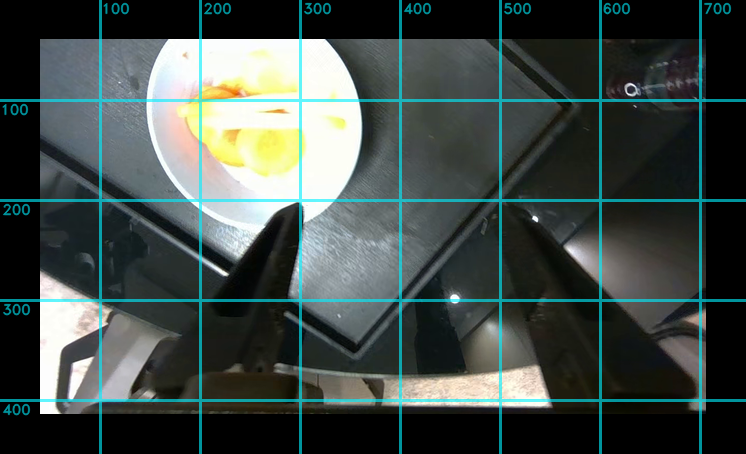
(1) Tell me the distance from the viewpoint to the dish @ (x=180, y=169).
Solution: It's roughly 0.211 metres from the lens.
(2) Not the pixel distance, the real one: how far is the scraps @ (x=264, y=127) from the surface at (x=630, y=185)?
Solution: Roughly 0.263 metres.
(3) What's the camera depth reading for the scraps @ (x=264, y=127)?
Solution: It's 0.216 metres away.
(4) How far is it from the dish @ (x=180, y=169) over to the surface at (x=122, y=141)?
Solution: Somewhere around 0.072 metres.
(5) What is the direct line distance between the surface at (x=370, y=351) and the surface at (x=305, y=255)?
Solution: About 0.101 metres, straight-line.
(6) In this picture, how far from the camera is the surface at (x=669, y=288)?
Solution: Depth: 0.260 metres.
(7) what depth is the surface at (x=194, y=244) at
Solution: Roughly 0.263 metres from the viewpoint.
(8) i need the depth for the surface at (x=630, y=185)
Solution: It's about 0.243 metres away.
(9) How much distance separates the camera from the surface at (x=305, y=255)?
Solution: Around 0.264 metres.
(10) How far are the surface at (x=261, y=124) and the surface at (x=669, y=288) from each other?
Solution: Around 0.327 metres.
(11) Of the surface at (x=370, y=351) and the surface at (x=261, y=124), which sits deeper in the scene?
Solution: The surface at (x=370, y=351) lies farther out.
